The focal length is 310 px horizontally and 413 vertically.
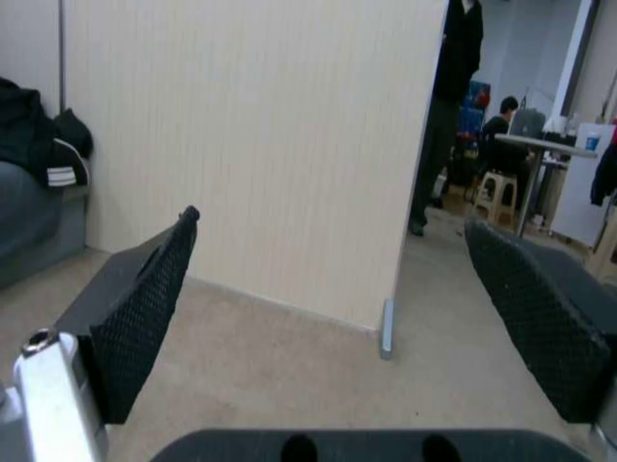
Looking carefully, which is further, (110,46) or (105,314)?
(110,46)

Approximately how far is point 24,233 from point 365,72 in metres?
1.111

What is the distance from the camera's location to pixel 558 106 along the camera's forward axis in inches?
182.97

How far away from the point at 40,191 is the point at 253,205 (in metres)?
0.654

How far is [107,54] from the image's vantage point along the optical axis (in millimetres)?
1097

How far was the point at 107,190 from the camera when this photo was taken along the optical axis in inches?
46.74

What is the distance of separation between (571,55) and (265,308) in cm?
566.5

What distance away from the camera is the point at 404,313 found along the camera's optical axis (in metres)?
1.312

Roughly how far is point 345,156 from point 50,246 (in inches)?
40.66

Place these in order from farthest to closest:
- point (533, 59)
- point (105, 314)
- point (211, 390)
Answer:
point (533, 59), point (211, 390), point (105, 314)

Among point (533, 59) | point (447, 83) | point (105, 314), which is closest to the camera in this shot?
point (105, 314)

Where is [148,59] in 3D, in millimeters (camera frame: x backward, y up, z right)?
(-1083, 454, -559)

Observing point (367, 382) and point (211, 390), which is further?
point (367, 382)

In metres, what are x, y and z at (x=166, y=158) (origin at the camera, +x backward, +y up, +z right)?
(-1.138, 0.203, -0.521)

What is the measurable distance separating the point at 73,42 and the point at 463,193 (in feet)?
16.554

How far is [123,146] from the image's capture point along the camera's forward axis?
114.9 cm

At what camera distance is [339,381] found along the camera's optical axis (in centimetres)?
89.2

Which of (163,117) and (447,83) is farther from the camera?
(447,83)

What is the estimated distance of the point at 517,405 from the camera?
95.7cm

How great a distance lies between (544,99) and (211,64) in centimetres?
628.4

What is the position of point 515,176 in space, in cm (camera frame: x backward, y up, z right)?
(-366.1, 50.5, 240.5)

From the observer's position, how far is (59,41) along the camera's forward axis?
110.2 centimetres

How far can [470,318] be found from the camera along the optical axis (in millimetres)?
1403
